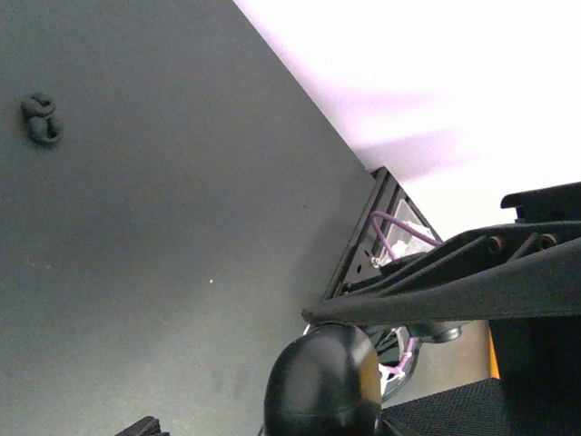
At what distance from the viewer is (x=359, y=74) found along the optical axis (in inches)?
24.39

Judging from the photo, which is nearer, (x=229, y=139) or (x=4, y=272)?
(x=4, y=272)

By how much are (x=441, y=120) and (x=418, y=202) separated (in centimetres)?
17.1

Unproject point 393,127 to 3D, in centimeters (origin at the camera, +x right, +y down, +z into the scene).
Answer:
(16.9, -14.9, 66.1)

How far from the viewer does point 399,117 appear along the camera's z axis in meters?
0.646

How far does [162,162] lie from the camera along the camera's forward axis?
38.8cm

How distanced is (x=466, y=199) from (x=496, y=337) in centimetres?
60.5

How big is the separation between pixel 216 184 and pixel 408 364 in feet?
1.123

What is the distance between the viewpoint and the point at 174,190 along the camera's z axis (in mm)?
384

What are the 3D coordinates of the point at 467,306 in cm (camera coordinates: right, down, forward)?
(5.1, 2.5, 11.5)

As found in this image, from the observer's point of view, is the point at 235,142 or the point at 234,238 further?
the point at 235,142

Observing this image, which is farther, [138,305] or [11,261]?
[138,305]

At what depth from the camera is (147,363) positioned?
303 millimetres

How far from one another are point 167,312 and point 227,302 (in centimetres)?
6.4

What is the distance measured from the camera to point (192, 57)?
476 mm

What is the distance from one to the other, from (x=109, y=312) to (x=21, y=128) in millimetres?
163

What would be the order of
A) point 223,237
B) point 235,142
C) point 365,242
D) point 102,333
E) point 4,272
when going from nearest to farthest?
1. point 4,272
2. point 102,333
3. point 223,237
4. point 235,142
5. point 365,242

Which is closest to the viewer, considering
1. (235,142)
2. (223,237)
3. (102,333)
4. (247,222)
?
(102,333)

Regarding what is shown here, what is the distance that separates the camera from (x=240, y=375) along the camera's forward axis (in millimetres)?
356

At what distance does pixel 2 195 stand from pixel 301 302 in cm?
30.1

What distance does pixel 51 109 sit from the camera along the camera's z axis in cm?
31.5

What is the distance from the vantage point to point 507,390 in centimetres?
14.3

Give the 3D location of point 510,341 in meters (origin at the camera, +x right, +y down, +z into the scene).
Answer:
(0.082, 0.046, 0.151)
